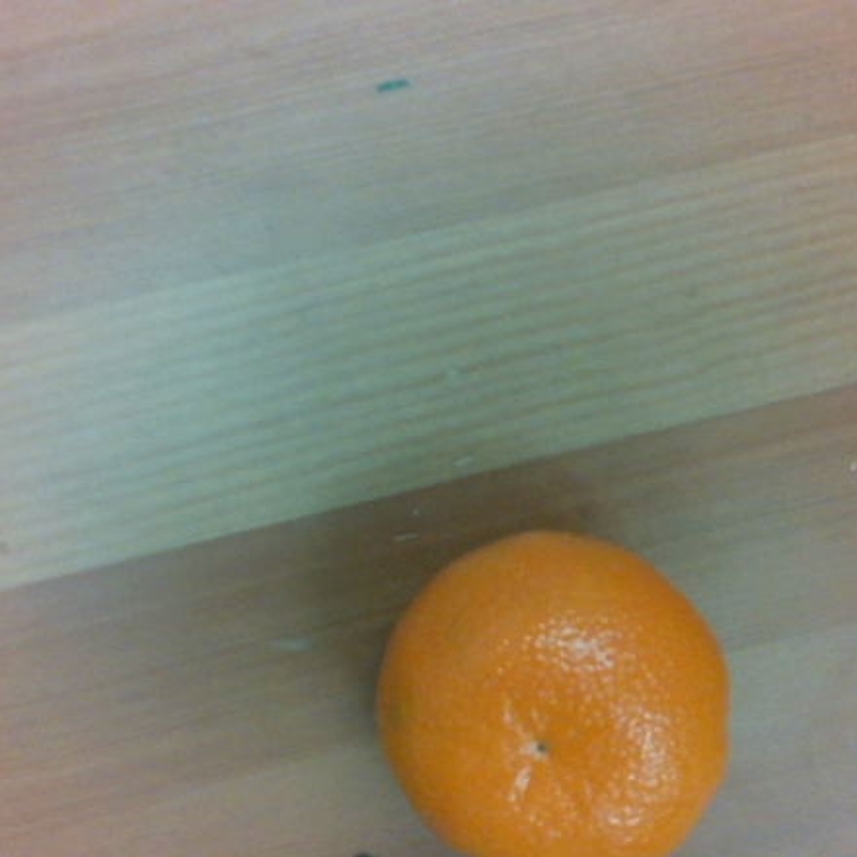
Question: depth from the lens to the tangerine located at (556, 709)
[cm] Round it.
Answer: The camera is separated from the tangerine located at (556, 709) by 16 centimeters.

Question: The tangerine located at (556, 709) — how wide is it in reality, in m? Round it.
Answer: The physical width of the tangerine located at (556, 709) comes out to 0.05 meters.

